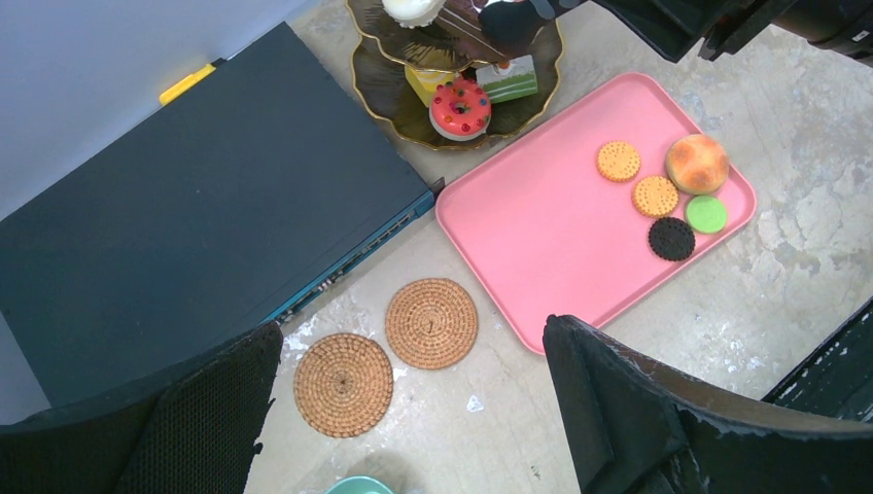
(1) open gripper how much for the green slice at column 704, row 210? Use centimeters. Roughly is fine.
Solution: The green slice at column 704, row 210 measures 4 centimeters across.
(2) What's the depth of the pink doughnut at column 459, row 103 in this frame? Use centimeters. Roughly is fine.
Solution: Looking through the camera, the pink doughnut at column 459, row 103 is about 48 centimeters away.
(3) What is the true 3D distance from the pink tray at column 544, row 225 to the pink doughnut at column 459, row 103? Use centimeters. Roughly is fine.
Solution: The distance separating the pink tray at column 544, row 225 and the pink doughnut at column 459, row 103 is roughly 16 centimeters.
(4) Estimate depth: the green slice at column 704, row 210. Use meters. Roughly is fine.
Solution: Relative to the camera, the green slice at column 704, row 210 sits at a depth of 0.48 meters.
